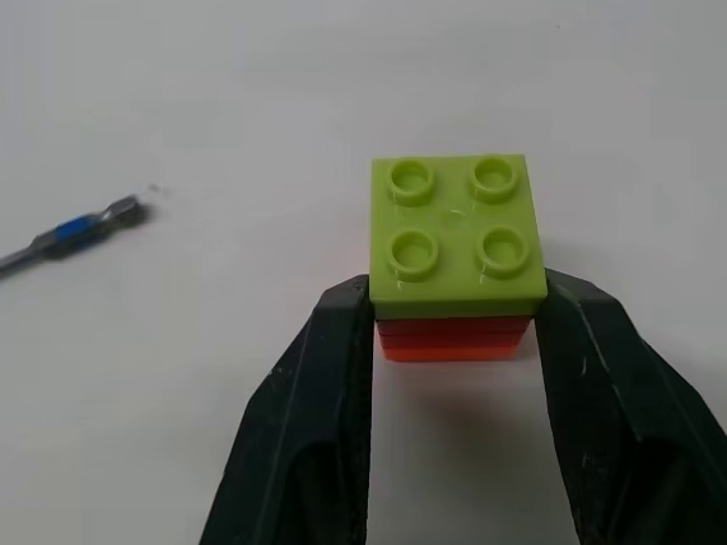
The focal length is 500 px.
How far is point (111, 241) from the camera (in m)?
0.139
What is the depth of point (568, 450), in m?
0.077
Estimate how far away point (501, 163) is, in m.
0.095
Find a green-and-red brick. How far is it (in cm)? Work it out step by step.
Position in the image: (456, 254)
Edge pixels: (370, 260), (541, 255)
Apparent size = sqrt((541 - 370)^2 + (260 - 255)^2) = 171 px
Actual size: about 3.0 cm
Distance = focal length * actual size / apparent size = 500 * 3.0 / 171 = 8.8 cm
